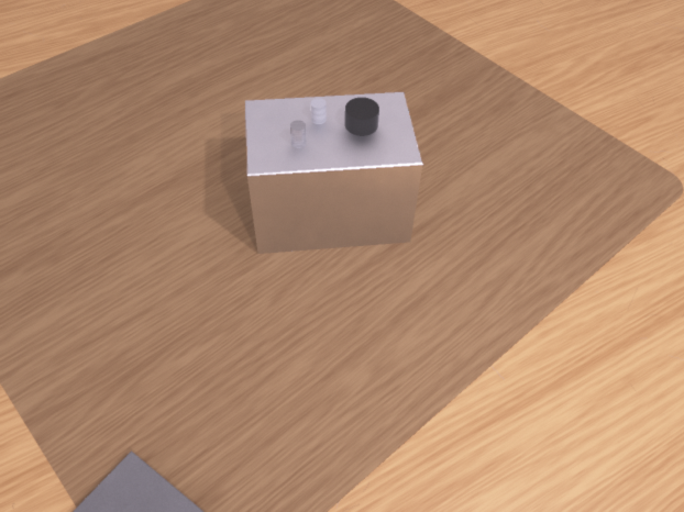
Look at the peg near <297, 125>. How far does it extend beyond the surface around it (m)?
0.013 m
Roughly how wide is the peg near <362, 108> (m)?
0.019 m
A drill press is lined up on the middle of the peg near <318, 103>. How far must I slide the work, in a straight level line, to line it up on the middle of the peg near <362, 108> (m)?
0.025 m
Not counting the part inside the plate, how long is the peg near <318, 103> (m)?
0.012 m
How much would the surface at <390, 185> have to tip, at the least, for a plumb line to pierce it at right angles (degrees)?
90°
